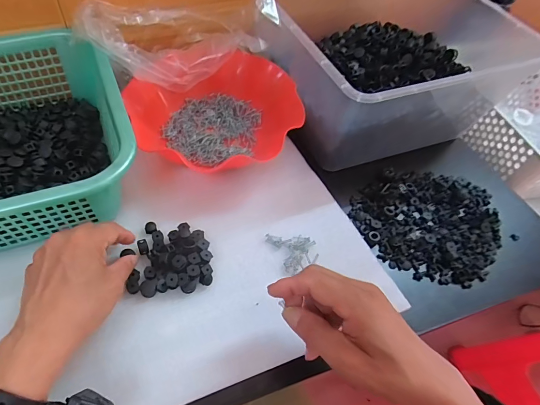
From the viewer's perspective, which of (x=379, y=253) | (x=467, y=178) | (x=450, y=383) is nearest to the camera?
(x=450, y=383)

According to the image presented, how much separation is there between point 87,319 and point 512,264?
47.4 centimetres

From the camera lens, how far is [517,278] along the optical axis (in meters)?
0.44

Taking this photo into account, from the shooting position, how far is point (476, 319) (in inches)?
52.24

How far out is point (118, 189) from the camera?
0.38 m

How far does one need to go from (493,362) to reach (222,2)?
1.16 metres

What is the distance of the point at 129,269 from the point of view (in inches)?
12.81

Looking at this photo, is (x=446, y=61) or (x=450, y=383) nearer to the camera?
(x=450, y=383)

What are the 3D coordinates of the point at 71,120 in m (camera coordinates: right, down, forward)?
(-0.267, -0.110, 0.440)

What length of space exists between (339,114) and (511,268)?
0.27 m

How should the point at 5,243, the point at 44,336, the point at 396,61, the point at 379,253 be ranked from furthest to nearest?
the point at 396,61
the point at 379,253
the point at 5,243
the point at 44,336

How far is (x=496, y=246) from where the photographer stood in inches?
18.62

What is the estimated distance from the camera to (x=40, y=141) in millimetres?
399

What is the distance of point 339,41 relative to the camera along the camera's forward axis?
599mm

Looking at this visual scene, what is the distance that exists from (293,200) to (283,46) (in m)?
0.21

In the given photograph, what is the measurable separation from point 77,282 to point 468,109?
65.9cm

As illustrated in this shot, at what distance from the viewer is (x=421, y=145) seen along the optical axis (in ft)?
1.80

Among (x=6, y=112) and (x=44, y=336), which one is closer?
(x=44, y=336)

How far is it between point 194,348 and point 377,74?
18.17 inches

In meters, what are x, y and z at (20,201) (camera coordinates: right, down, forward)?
(-0.215, -0.001, 0.269)

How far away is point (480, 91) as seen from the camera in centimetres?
61.5

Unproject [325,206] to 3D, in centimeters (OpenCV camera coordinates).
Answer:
(6.6, 0.8, 44.9)

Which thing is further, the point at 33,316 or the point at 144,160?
the point at 144,160
